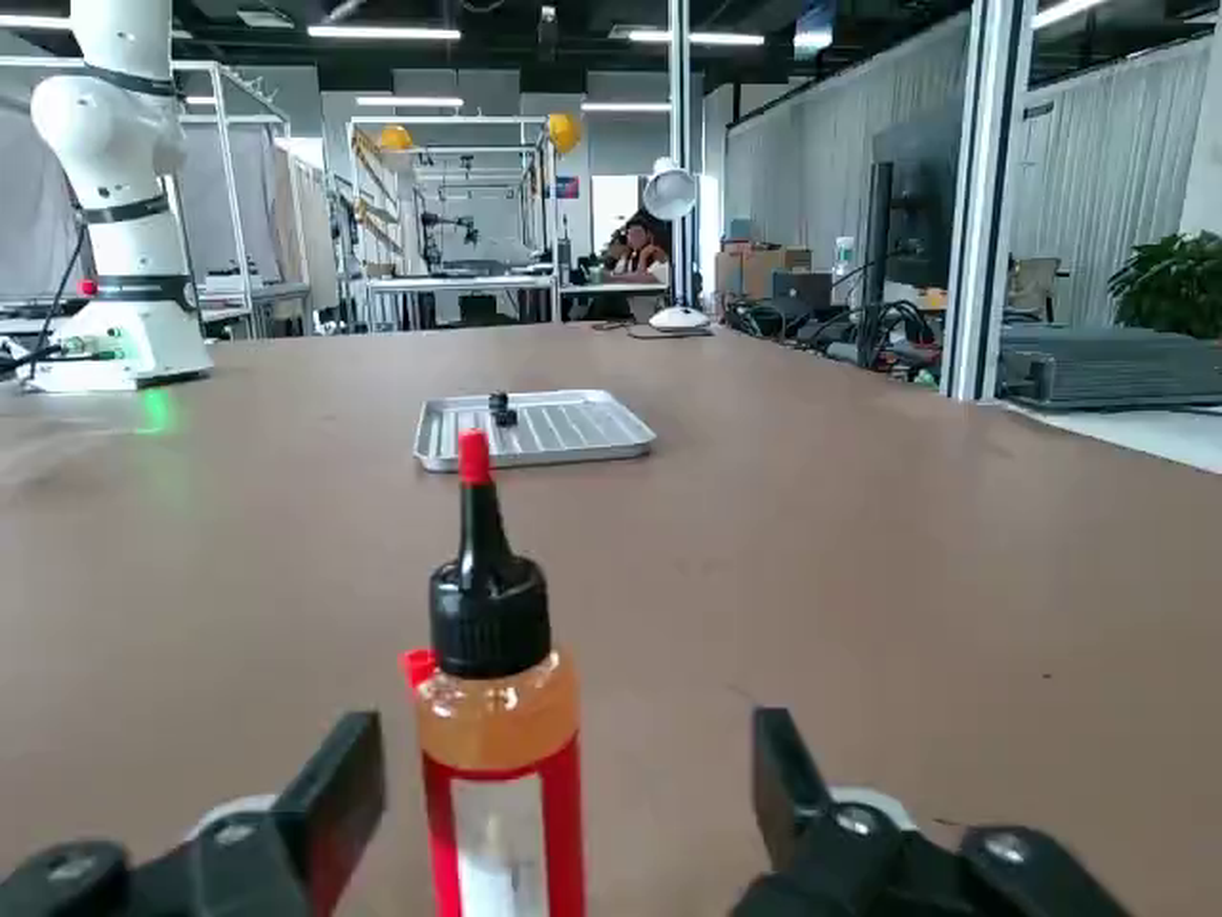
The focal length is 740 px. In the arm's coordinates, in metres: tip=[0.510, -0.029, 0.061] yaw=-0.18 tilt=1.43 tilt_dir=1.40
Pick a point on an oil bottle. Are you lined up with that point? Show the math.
Oil bottle: pixel (495, 736)
Where the gripper would land if lowered vertically: (573, 720)
Gap right in the picture: about -0.012 m
Gap up in the picture: about -0.022 m
Picture right, in the arm's axes = (cos(yaw), sin(yaw)) = (cos(-0.18), sin(-0.18)) = (0.984, -0.179)
Picture up, in the arm's axes = (-sin(yaw), cos(yaw)) = (0.179, 0.984)
Move = gap right * picture right + gap up * picture up = -0.012 * (0.984, -0.179) + (-0.022) * (0.179, 0.984) = (-0.016, -0.019) m
Target = tip + move = (0.510, -0.029) + (-0.016, -0.019) = (0.494, -0.048) m
Length of the move = sqrt((-0.016)^2 + (-0.019)^2) = 0.025 m
Lined up (within 0.02 m)? 0.025 >= 0.02, so no
